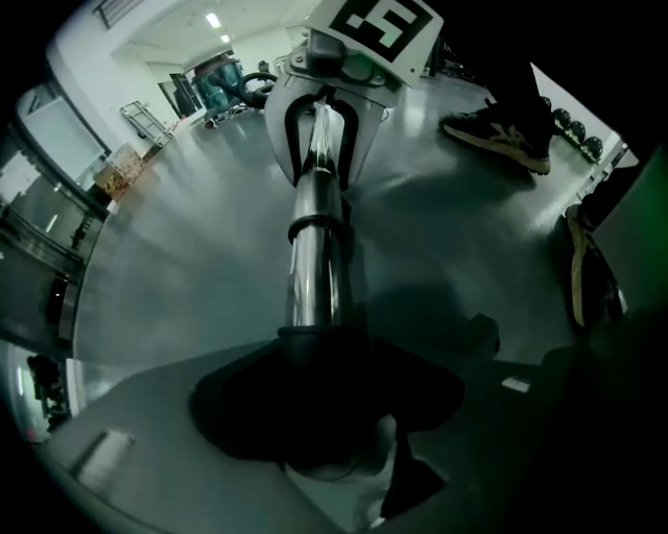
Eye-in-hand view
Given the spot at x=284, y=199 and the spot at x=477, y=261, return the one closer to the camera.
spot at x=477, y=261

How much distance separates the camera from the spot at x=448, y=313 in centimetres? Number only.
13.2

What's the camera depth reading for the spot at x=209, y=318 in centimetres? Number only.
15.6

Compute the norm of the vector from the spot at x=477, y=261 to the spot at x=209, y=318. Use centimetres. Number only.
32.9

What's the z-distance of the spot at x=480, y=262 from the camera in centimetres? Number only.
14.7

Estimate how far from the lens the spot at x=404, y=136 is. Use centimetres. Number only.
26.5

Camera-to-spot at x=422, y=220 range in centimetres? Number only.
17.8

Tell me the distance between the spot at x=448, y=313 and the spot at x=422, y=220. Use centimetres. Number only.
11.3

